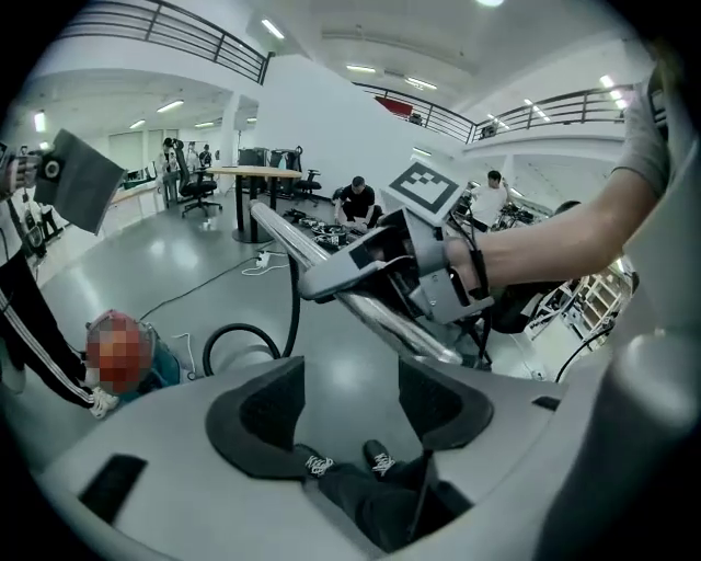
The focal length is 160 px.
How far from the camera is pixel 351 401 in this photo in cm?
72.4

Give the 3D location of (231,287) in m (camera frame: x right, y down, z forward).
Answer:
(-0.888, 0.078, 1.095)

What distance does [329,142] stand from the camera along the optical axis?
3.091 metres

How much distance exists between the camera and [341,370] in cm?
84.8

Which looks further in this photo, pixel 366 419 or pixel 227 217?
pixel 227 217

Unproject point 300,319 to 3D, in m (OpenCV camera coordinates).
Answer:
(-0.324, 0.279, 1.054)

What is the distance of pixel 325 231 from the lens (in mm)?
2072

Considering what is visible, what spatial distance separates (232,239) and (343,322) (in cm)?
153.0

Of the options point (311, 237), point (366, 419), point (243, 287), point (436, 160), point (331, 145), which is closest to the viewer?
point (366, 419)

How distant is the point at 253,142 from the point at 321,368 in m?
4.982

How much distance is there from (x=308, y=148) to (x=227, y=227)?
9.049ft

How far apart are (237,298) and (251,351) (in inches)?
17.02

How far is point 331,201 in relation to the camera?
3.822m

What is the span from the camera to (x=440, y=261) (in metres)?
0.129

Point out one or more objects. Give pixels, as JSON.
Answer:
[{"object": "wand", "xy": [383, 319]}]

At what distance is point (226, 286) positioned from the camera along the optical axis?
108.4 cm

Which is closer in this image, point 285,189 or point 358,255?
point 358,255

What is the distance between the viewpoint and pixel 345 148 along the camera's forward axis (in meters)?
3.148
